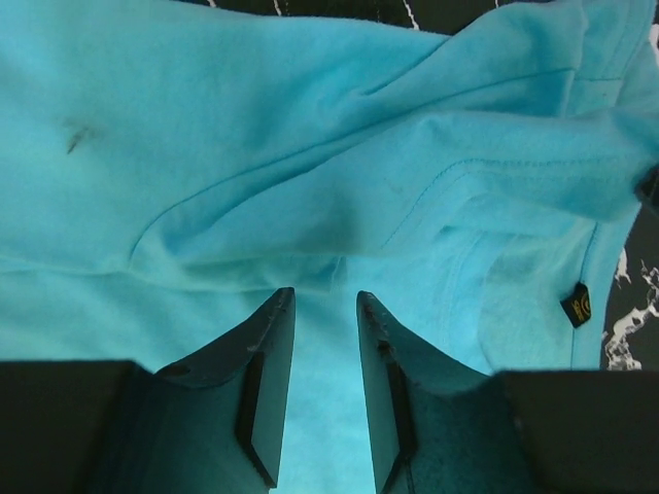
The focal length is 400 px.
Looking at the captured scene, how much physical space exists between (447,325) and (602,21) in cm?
14.3

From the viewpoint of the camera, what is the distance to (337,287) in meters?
0.172

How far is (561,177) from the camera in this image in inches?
5.42

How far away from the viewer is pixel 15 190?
131 mm

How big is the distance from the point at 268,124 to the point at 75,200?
7.1cm

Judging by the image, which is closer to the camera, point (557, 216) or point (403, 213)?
point (403, 213)

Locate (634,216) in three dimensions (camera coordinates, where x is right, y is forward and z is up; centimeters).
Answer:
(15.7, 20.5, 1.8)

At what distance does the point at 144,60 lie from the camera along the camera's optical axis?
0.130 m

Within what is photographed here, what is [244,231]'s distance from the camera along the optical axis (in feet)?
0.454

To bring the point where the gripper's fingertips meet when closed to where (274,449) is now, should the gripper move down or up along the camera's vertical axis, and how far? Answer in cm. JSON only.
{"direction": "down", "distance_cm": 3.1}

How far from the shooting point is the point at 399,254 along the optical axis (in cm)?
15.9

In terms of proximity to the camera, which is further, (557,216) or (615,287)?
(615,287)

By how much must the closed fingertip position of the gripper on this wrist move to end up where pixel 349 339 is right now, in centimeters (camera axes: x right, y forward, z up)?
(1.0, 3.2, -2.1)

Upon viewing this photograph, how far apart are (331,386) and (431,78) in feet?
0.452

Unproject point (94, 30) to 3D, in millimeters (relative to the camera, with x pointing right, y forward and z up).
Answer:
(-75, 125, 70)

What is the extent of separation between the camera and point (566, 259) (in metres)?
0.201

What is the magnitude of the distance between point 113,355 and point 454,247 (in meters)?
0.150

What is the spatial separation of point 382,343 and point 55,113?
0.125m

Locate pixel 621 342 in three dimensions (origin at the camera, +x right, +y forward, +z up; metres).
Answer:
(0.168, 0.230, -0.053)

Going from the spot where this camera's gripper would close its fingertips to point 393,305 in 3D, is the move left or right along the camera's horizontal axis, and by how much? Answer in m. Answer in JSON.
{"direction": "right", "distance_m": 0.030}

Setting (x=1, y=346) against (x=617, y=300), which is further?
(x=617, y=300)

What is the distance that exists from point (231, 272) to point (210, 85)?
0.218ft

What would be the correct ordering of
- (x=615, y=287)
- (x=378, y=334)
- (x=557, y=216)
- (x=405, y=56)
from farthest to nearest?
(x=615, y=287), (x=557, y=216), (x=405, y=56), (x=378, y=334)

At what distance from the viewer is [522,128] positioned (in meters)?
0.133

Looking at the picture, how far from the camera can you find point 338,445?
193 millimetres

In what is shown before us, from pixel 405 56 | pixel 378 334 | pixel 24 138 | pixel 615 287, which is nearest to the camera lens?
pixel 378 334

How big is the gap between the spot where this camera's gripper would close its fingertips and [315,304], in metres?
0.024
